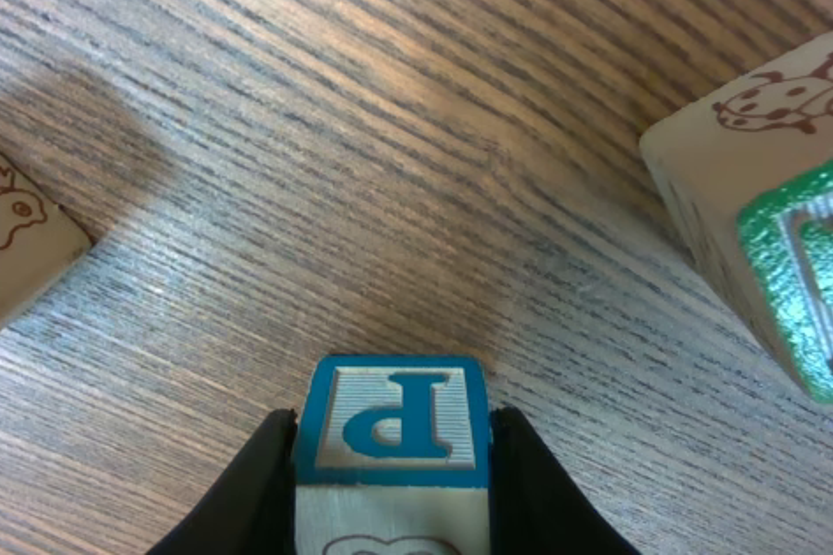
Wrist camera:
Question: how about the pale whitish block at (812, 150), up or down from the gripper's centerline in the gripper cam?
Answer: Move the hand up.

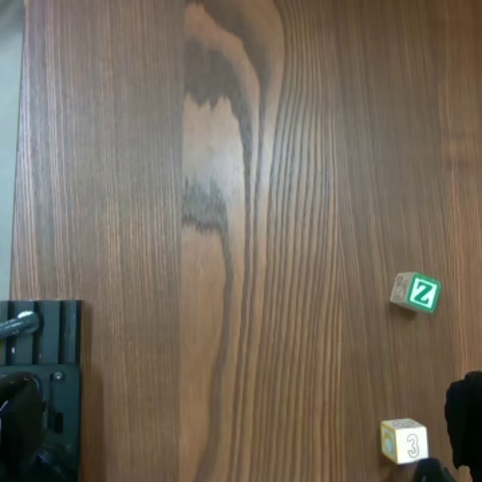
Question: how about the pale whitish block at (403, 433), up or down from the gripper's centerline in the gripper cam?
Answer: Move the hand down.

